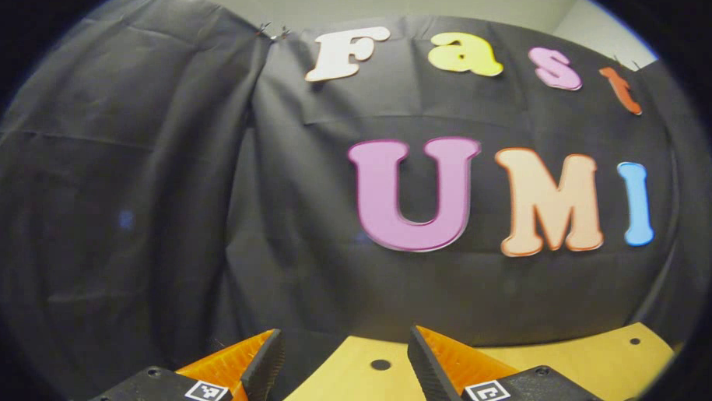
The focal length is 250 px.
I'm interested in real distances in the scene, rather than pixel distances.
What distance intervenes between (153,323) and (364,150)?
0.77 m

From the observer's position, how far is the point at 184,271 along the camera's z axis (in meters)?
0.54

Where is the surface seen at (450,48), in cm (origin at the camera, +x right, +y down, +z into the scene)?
(30.5, -56.4, 61.9)

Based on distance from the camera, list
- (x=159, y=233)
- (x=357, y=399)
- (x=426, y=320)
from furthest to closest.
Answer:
(x=426, y=320), (x=159, y=233), (x=357, y=399)

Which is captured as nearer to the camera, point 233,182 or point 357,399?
point 357,399

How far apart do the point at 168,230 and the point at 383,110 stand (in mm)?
670

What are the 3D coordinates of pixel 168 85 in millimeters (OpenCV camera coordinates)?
(-483, -367, 449)

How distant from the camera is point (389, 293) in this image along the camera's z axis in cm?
60.8

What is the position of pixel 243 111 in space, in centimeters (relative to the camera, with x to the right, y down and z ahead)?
(-35.9, -33.9, 71.1)

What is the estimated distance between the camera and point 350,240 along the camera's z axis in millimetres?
639

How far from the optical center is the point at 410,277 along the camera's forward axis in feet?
1.94

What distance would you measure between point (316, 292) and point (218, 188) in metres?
0.46

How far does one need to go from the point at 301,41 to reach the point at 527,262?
1.11 metres

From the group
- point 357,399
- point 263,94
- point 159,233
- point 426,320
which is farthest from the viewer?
point 263,94

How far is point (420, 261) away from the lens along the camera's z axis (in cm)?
58.3

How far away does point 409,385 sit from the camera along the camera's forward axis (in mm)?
390

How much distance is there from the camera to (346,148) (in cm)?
65.4

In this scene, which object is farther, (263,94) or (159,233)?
(263,94)

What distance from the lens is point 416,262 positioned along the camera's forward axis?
1.921 ft

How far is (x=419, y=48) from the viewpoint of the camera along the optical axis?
25.44 inches

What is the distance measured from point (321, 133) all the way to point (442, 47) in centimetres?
51.9

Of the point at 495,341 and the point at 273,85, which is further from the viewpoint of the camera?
the point at 273,85

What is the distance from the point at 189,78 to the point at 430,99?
0.68 meters
